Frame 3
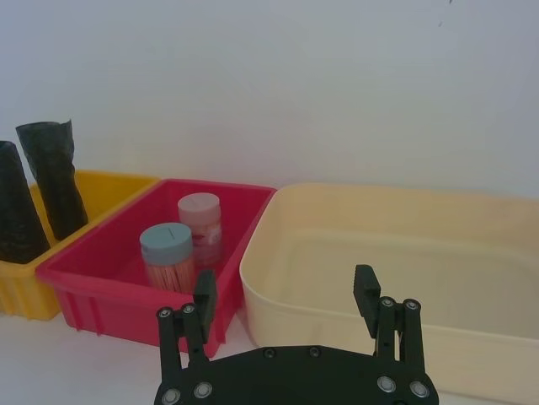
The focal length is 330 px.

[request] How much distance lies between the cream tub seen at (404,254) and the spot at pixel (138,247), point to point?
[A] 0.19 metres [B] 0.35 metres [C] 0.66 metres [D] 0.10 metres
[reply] B
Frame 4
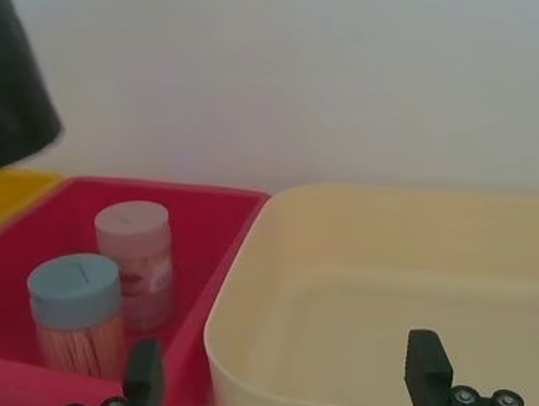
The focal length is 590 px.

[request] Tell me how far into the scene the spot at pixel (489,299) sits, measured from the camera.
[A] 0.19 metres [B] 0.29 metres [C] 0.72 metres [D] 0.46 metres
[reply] D
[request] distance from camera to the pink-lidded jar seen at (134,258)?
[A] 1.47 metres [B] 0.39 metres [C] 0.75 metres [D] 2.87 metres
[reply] B
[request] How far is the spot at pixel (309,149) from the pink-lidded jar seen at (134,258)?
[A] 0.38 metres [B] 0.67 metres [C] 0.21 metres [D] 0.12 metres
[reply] C
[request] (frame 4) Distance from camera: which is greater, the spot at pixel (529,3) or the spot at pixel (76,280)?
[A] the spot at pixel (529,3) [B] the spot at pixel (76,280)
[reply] A
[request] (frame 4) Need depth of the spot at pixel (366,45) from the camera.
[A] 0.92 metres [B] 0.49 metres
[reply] B
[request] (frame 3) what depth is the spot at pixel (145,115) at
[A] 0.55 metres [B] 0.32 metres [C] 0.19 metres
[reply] A
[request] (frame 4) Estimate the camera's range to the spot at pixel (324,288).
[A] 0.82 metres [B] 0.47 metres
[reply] B
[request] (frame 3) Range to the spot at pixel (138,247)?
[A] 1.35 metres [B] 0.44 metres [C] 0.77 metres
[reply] B
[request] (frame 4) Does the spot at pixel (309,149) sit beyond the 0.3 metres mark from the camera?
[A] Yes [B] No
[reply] A
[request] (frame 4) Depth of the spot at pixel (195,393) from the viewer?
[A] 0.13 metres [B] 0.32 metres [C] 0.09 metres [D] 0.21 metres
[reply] B
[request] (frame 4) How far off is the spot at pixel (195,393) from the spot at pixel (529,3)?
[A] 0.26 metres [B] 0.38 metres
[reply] B
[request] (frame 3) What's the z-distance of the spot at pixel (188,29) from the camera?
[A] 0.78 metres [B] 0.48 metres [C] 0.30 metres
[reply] B
